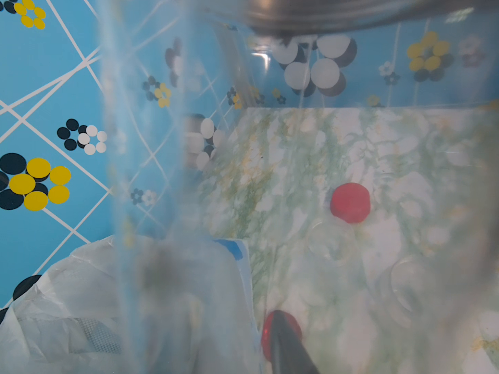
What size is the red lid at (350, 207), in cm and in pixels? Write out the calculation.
Physical size ≈ 7.8 cm
Opposite edges: (350, 182), (350, 223)
Size in pixels = 223 − 182 = 41 px
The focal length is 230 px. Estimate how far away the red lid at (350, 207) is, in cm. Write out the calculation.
Distance from the camera = focal length × physical size / size in pixels = 230 × 7.8 / 41 = 43.8 cm
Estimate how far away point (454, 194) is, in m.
0.384
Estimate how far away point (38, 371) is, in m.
0.243
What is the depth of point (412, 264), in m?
0.353
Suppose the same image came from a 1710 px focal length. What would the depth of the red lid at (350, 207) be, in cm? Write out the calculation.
Distance from the camera = focal length × physical size / size in pixels = 1710 × 7.8 / 41 = 325.3 cm
